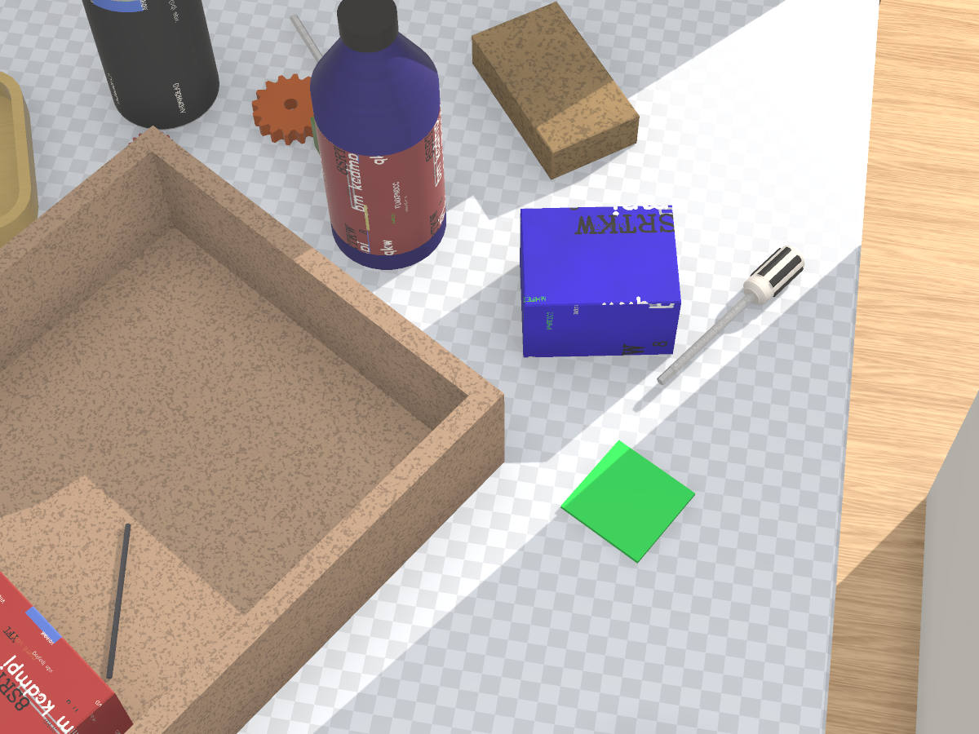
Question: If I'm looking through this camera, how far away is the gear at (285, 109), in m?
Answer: 1.022 m

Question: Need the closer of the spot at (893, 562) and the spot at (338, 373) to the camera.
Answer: the spot at (338, 373)

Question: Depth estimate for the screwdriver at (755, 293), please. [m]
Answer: 0.947 m

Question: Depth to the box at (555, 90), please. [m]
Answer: 1.006 m

